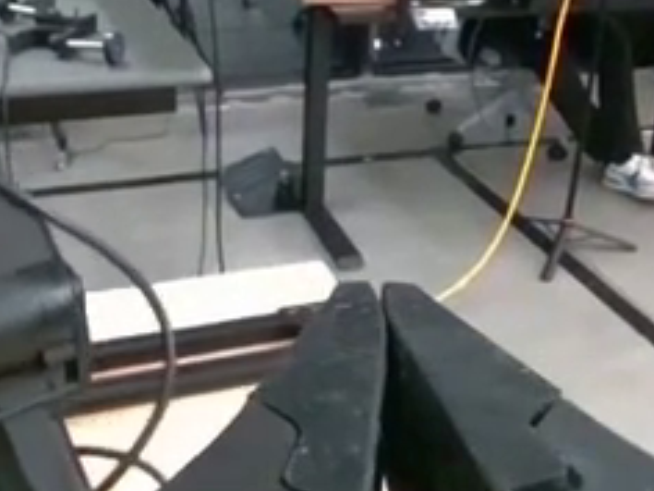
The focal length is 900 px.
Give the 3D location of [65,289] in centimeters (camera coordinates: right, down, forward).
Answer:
(-13.2, 2.2, 45.2)

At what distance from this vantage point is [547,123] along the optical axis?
11.892ft

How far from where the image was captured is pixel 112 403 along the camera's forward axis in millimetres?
749

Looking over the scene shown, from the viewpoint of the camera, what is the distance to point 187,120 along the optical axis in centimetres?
358.5

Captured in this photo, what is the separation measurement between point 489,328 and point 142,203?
1.192 metres

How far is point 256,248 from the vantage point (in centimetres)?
273.3

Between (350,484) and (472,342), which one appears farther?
(472,342)

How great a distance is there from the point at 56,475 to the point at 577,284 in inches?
93.84

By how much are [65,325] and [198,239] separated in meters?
2.297

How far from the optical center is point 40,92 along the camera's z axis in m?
1.037

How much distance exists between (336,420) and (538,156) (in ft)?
11.593

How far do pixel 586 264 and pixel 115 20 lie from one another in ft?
6.275

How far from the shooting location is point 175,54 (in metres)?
1.145

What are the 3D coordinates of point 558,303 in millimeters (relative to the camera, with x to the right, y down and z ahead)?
(652, 159, 2580)

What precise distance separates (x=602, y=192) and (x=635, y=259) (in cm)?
49.6

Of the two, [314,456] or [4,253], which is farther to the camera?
[4,253]

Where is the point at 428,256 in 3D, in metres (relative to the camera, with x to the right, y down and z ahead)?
(0.308, 0.029, 2.785)

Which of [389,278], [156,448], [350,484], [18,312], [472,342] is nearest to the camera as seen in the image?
[350,484]

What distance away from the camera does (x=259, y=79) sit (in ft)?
11.807

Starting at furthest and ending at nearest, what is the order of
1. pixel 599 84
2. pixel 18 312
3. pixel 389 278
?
pixel 599 84 → pixel 389 278 → pixel 18 312

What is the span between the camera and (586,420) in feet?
0.236

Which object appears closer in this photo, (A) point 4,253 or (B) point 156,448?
(A) point 4,253

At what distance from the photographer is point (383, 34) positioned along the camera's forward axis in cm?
387.5
